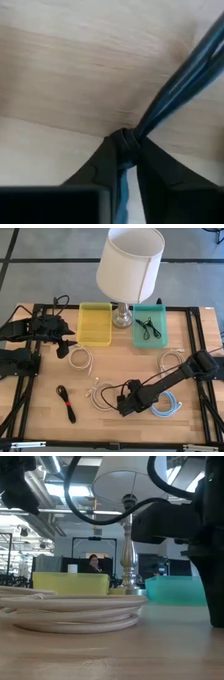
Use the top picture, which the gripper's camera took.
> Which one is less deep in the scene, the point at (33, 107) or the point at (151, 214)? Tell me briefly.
Pretty sure it's the point at (151, 214).
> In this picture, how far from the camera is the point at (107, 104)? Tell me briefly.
97 mm.
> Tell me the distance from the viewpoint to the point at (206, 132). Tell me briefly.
About 101 mm.
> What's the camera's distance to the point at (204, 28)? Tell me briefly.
Its depth is about 90 mm.
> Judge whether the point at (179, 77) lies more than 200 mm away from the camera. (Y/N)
N
